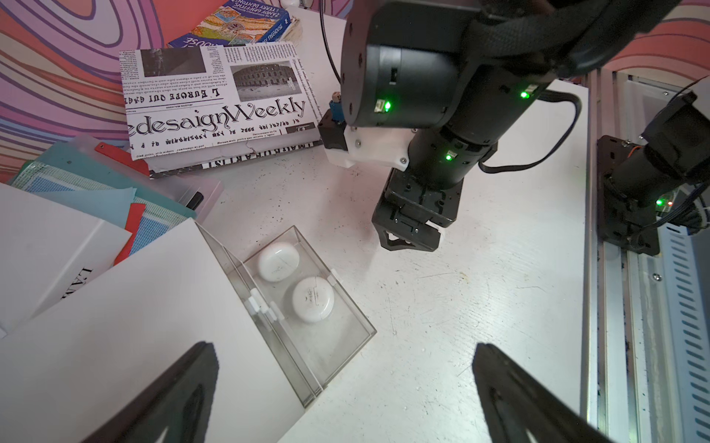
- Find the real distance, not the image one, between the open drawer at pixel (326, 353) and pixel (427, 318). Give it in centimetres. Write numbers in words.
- thirteen centimetres
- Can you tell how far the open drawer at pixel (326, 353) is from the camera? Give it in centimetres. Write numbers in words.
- twenty-eight centimetres
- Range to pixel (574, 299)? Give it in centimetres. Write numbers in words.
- thirty-one centimetres
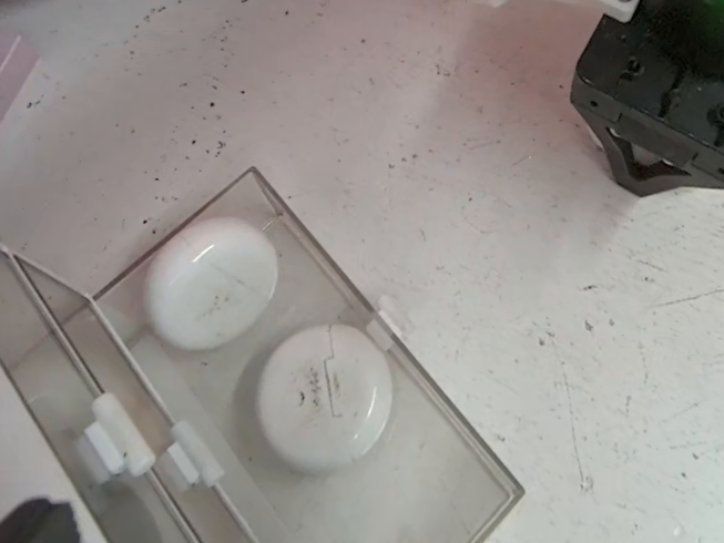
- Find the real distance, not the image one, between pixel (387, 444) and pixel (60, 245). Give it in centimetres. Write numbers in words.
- sixteen centimetres
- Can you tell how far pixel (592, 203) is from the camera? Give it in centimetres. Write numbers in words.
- thirty-two centimetres
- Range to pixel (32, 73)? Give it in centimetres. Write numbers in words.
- thirty-eight centimetres
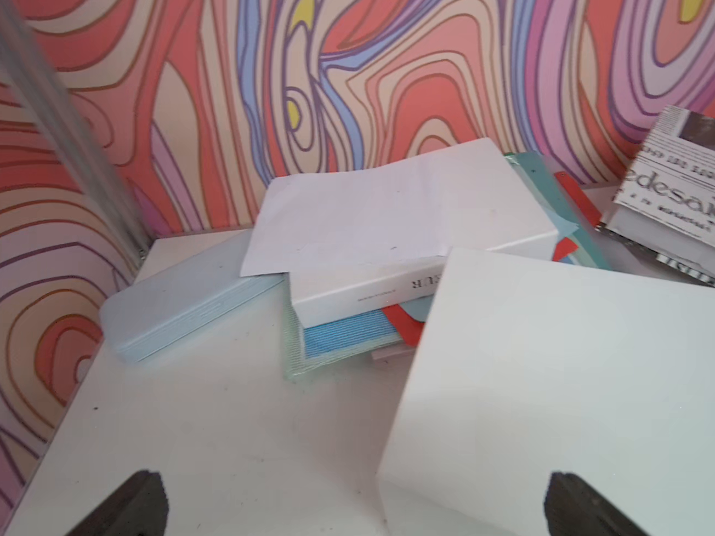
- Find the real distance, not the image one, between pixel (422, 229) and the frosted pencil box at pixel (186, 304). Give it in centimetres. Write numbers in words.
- twenty-seven centimetres
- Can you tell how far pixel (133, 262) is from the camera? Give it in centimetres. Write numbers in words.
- fifty-six centimetres
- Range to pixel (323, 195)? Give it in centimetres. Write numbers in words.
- forty-four centimetres
